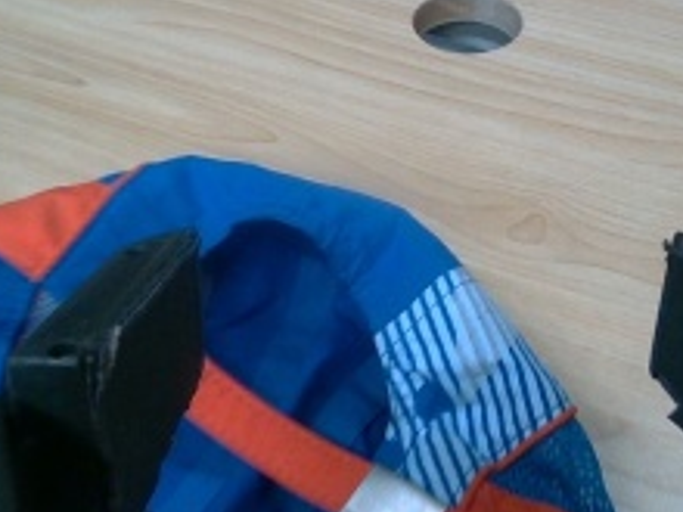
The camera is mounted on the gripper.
lens-to-spot at pixel <352, 116> distance: 27.5 centimetres
lens-to-spot at pixel <479, 221> distance: 23.6 centimetres
lens-to-spot at pixel <330, 296> distance: 19.9 centimetres
